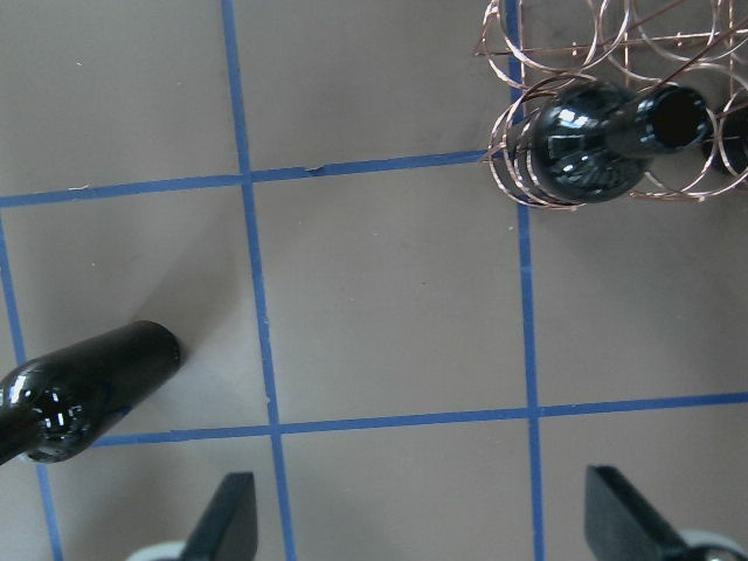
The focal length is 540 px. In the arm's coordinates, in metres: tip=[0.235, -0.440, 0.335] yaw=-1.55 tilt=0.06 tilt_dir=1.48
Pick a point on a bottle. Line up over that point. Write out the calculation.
Bottle: pixel (68, 394)
Spot straight below the gripper: (411, 311)
Error right in the image ~ -0.224 m
Error up in the image ~ -0.028 m
Image right, in the arm's axes = (cos(yaw), sin(yaw)) = (cos(-1.55), sin(-1.55)) = (0.021, -1.000)
Image up, in the arm's axes = (-sin(yaw), cos(yaw)) = (1.000, 0.021)
Move = error right * image right + error up * image up = -0.224 * (0.021, -1.000) + (-0.028) * (1.000, 0.021) = (-0.033, 0.223) m
Goal = tip + move = (0.235, -0.440) + (-0.033, 0.223) = (0.202, -0.217) m
Length of the move = sqrt((-0.033)**2 + 0.223**2) = 0.225 m
Lined up to begin with (within 0.02 m)? 0.225 >= 0.02, so no
